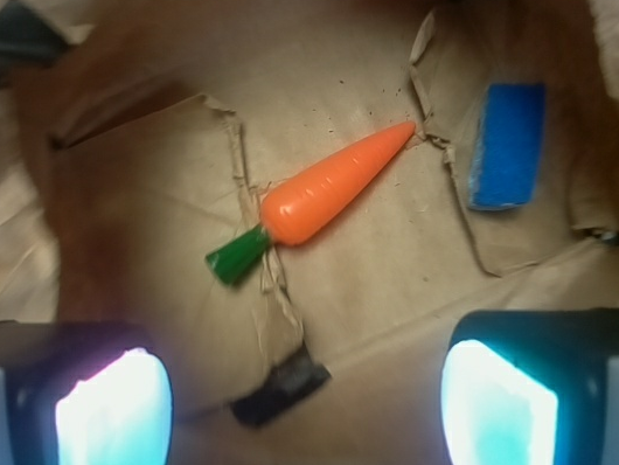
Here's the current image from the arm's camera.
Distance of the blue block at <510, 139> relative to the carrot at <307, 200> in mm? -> 104
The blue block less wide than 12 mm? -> no
